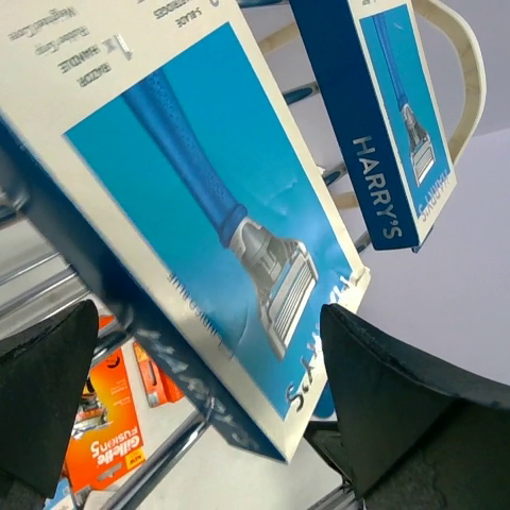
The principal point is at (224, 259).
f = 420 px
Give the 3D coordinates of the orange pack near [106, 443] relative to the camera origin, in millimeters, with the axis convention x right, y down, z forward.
(-141, 222, 501)
